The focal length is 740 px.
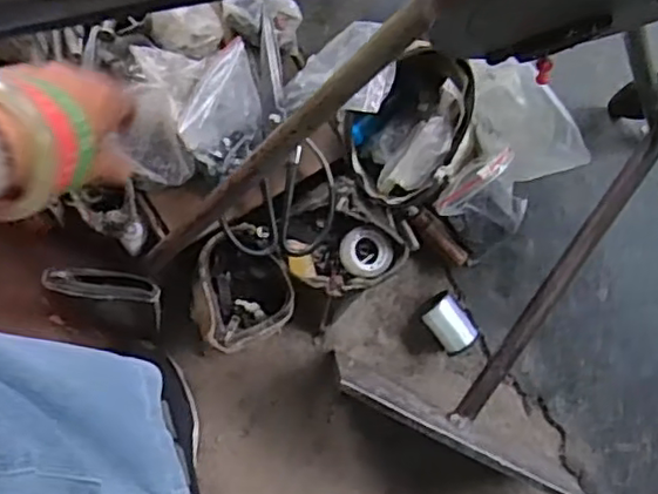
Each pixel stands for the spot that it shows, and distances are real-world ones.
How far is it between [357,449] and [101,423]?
0.276 meters

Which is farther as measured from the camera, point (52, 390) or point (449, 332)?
point (449, 332)

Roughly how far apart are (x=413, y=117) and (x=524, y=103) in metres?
0.112

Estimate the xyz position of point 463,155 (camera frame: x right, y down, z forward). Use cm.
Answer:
(11.6, -7.9, 63.3)

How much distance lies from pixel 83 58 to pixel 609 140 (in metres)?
0.472

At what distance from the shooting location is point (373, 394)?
603 millimetres

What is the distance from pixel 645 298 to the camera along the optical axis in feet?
2.337

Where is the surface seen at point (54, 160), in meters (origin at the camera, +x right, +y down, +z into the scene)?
(-0.129, -0.041, 0.355)

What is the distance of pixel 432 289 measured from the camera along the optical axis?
70.2 centimetres

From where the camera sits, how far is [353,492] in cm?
69.5

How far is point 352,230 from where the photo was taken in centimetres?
62.5

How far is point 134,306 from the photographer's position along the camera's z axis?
1.981 ft

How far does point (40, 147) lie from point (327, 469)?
44.8 centimetres

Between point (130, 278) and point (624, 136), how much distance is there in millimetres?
469

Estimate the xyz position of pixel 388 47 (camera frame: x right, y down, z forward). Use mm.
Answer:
(28, -94, 349)

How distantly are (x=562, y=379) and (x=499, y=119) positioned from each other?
26.0 cm

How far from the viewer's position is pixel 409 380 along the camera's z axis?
70.2 centimetres

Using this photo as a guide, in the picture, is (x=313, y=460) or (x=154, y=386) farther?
(x=313, y=460)

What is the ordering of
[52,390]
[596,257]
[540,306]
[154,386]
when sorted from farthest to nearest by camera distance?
[596,257] > [540,306] > [154,386] > [52,390]

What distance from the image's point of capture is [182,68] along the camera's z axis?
57.2 centimetres

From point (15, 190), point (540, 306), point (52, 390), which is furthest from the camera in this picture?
point (540, 306)

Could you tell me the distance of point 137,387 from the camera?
55.0cm
